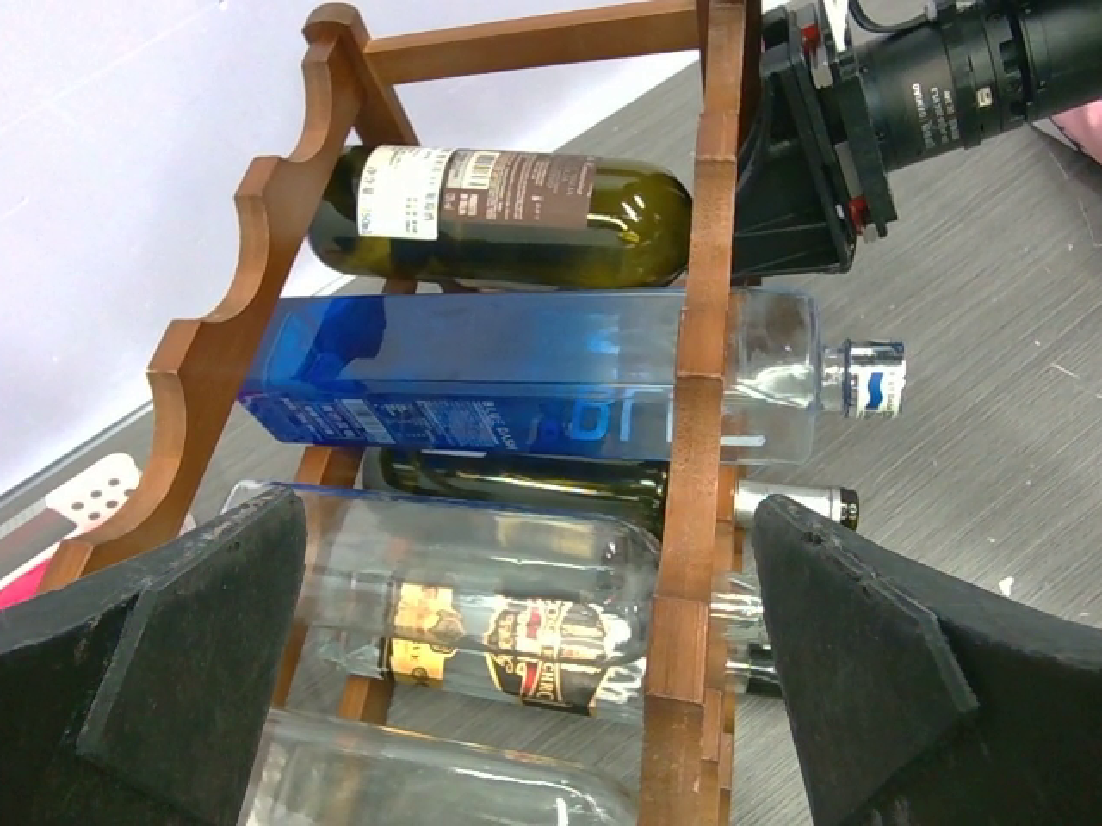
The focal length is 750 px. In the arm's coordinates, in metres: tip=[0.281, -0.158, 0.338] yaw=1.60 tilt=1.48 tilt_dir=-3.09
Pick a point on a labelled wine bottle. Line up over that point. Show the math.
Labelled wine bottle: at (510, 584)
Going straight down, the gripper lands at: (677, 773)
Error right in the image ≈ -0.052 m
Error up in the image ≈ 0.056 m
Image right, in the arm's axes = (cos(yaw), sin(yaw)) = (cos(1.60), sin(1.60)) = (-0.029, 1.000)
Image up, in the arm's axes = (-sin(yaw), cos(yaw)) = (-1.000, -0.029)
Move = error right × image right + error up × image up = -0.052 × (-0.029, 1.000) + 0.056 × (-1.000, -0.029) = (-0.054, -0.054) m
Goal = tip + move = (0.281, -0.158) + (-0.054, -0.054) = (0.227, -0.212) m
Distance to move = √((-0.054)² + (-0.054)²) = 0.076 m
Already lined up (within 0.02 m)? 0.076 ≥ 0.02, so no
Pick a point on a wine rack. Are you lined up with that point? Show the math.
Wine rack: at (359, 64)
Going straight down, the gripper lands at: (677, 773)
Error right in the image ≈ -0.113 m
Error up in the image ≈ 0.313 m
Image right, in the arm's axes = (cos(yaw), sin(yaw)) = (cos(1.60), sin(1.60)) = (-0.029, 1.000)
Image up, in the arm's axes = (-sin(yaw), cos(yaw)) = (-1.000, -0.029)
Move = error right × image right + error up × image up = -0.113 × (-0.029, 1.000) + 0.313 × (-1.000, -0.029) = (-0.310, -0.122) m
Goal = tip + move = (0.281, -0.158) + (-0.310, -0.122) = (-0.029, -0.280) m
Distance to move = √((-0.310)² + (-0.122)²) = 0.333 m
Lined up (within 0.02 m)? 0.333 ≥ 0.02, so no
